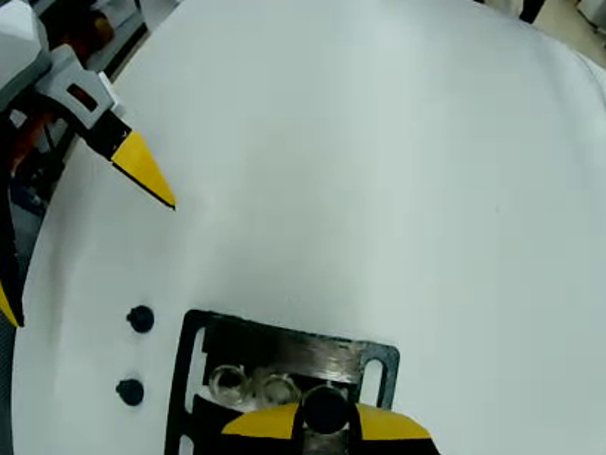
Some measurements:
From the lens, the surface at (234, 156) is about 233 millimeters away.
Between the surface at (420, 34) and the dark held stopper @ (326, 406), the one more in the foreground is the dark held stopper @ (326, 406).
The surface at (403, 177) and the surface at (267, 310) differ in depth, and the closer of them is the surface at (267, 310).
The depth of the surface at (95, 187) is 230 millimeters.
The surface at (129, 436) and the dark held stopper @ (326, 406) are 158 millimeters apart.
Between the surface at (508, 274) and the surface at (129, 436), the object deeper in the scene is the surface at (508, 274).
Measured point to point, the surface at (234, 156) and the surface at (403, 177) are 128 millimeters apart.
